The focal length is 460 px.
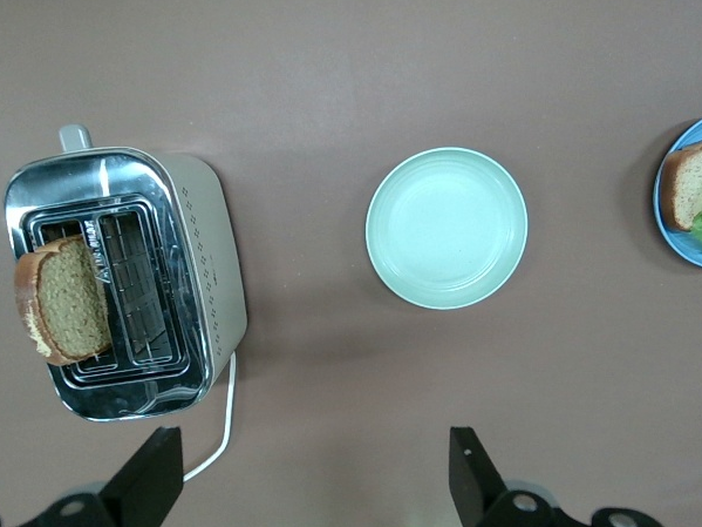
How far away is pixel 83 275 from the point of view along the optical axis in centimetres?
40.4

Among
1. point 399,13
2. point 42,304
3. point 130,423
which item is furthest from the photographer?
point 130,423

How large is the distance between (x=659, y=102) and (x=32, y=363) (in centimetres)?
87.3

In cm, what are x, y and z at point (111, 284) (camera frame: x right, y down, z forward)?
(-21.3, 1.9, 40.0)

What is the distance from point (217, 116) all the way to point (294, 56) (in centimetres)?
11.7

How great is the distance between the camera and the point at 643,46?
54.2 centimetres

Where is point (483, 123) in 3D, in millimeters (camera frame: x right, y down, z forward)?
(162, -170, 555)

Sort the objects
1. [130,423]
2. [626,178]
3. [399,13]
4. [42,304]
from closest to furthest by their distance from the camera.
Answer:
[42,304] → [399,13] → [626,178] → [130,423]

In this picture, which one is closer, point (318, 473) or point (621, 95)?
point (621, 95)

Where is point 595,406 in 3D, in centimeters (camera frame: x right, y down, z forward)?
(34.0, 19.9, 62.9)

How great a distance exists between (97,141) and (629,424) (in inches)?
31.50

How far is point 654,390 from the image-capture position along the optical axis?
626mm

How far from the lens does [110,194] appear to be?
0.384 metres

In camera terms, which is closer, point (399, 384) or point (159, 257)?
point (159, 257)

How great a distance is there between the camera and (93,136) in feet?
1.801

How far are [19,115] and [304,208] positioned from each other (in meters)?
0.362

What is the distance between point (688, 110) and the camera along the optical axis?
1.829 feet

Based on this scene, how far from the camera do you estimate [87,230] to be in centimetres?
39.0

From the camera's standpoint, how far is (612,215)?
58.0cm

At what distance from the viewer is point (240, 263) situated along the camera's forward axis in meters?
0.581

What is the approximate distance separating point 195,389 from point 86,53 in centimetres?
41.7

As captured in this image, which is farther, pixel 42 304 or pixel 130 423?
pixel 130 423

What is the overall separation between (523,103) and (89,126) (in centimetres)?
52.9
